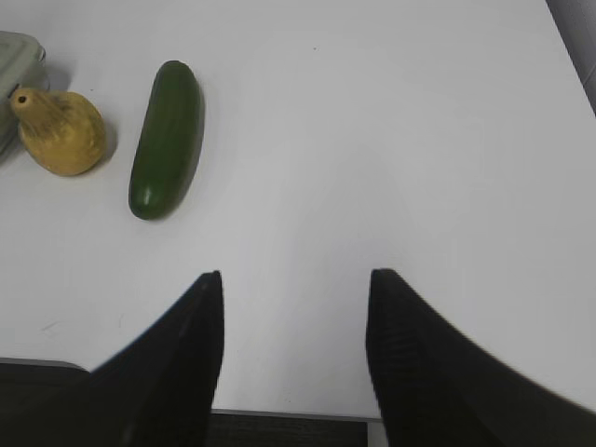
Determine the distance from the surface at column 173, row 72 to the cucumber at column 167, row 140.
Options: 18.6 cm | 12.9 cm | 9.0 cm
9.0 cm
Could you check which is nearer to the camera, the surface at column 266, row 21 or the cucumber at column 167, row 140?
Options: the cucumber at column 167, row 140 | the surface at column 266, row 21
the cucumber at column 167, row 140
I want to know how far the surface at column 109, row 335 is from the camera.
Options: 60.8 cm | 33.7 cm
33.7 cm
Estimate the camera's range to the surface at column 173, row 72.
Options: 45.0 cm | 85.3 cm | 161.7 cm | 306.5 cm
45.0 cm
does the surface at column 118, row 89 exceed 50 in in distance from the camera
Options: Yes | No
No
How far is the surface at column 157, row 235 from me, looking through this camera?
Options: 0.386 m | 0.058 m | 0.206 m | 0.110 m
0.386 m
